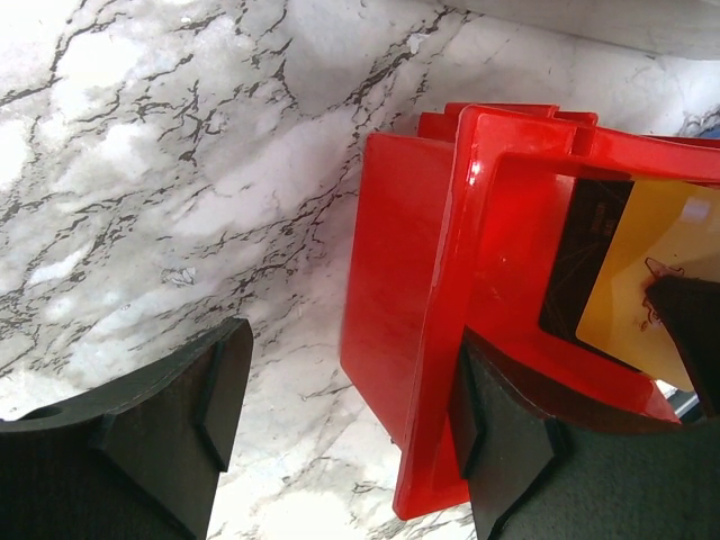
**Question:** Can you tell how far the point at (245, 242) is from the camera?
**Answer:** approximately 17 centimeters

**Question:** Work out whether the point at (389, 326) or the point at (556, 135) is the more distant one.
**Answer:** the point at (389, 326)

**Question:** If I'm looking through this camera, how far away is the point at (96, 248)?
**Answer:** approximately 15 centimeters

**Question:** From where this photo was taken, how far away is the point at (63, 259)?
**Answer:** approximately 14 centimeters

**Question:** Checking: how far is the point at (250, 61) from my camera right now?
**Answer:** approximately 14 centimeters

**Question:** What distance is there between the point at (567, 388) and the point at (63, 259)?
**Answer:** approximately 15 centimeters

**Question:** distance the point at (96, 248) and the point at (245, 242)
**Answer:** approximately 5 centimeters

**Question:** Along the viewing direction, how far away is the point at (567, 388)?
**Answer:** approximately 9 centimeters

